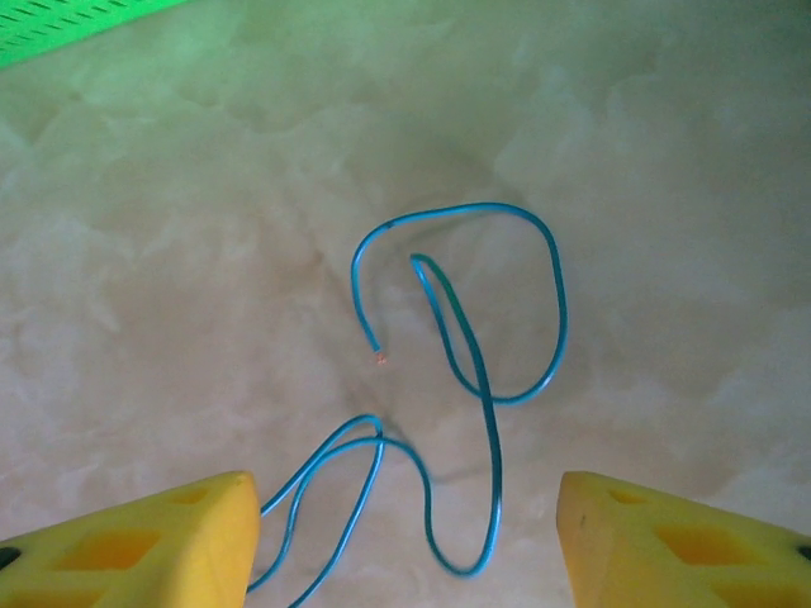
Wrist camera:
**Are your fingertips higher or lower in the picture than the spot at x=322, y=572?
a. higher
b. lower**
a

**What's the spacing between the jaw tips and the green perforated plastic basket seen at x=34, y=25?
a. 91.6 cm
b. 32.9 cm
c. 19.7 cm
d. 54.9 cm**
c

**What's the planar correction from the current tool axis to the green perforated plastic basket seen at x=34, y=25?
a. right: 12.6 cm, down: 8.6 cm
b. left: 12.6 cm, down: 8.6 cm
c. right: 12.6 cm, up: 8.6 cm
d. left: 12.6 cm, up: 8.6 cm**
d

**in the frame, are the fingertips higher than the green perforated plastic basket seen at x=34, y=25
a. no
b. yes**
a

